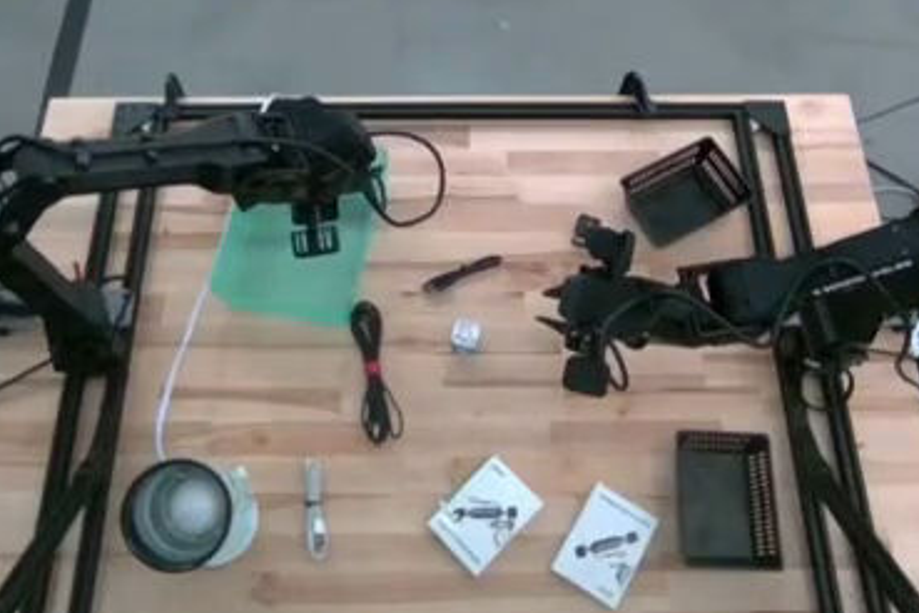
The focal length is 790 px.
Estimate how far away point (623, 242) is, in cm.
91.5
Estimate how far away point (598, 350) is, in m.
0.890
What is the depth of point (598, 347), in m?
0.890
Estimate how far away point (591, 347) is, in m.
0.893
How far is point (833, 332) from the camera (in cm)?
88.1
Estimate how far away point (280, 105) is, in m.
0.934
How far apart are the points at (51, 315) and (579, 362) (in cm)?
58.0
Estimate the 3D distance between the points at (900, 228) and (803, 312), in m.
0.244
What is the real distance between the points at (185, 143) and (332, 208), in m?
0.250
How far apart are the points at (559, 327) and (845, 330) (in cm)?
31.5
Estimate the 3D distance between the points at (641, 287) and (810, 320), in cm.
28.5
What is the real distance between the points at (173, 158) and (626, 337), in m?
0.503
